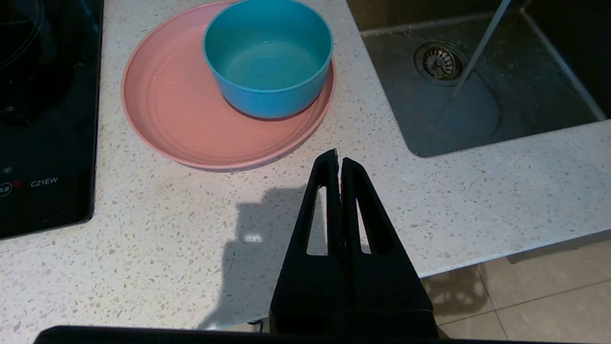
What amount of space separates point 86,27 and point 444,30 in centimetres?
65.3

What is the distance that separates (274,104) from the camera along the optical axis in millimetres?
262

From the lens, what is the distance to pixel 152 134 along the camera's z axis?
0.281 m

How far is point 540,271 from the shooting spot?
1075 millimetres

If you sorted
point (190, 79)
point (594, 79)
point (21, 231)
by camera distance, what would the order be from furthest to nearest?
point (594, 79) → point (190, 79) → point (21, 231)

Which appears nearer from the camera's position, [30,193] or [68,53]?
[30,193]

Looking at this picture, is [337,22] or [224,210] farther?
[337,22]

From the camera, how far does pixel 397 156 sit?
29.3cm

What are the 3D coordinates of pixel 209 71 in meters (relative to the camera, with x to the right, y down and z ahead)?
(-0.102, -0.108, 0.319)

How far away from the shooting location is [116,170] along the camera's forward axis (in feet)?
0.922

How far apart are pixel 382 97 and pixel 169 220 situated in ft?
0.774

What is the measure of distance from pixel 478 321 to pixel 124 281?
1081 millimetres

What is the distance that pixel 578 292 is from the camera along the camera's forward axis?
103.9 centimetres

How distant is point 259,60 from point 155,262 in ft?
0.701

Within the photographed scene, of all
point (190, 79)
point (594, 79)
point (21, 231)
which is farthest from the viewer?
point (594, 79)

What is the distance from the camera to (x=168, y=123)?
295 mm

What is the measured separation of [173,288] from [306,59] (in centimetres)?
24.0

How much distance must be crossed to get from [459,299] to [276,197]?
99.2cm

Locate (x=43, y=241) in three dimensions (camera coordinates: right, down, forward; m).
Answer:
(-0.219, 0.053, 0.254)

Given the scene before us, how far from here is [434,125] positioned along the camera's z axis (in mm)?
578

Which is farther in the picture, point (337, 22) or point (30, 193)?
point (337, 22)

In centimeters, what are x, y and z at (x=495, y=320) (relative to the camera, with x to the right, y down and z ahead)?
(59.5, 45.8, 99.0)

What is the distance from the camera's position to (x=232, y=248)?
0.253 metres
